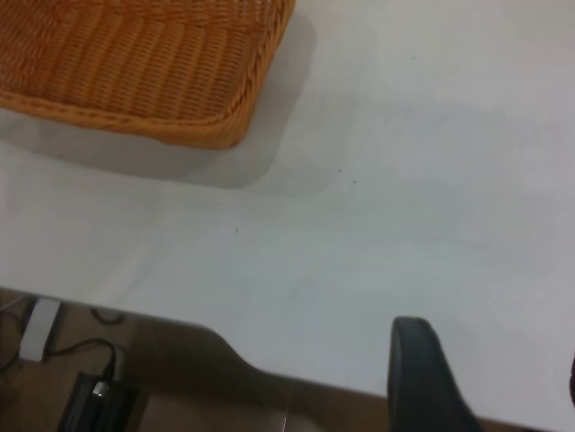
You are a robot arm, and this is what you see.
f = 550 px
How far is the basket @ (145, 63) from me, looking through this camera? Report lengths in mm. roughly 512 mm
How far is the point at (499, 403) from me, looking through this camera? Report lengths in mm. roughly 393 mm
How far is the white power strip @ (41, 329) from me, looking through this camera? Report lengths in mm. roughly 1338 mm
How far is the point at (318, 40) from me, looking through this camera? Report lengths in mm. roughly 531 mm
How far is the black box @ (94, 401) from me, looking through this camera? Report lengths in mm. roughly 1185 mm
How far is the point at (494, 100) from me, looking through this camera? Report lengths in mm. roughly 486 mm
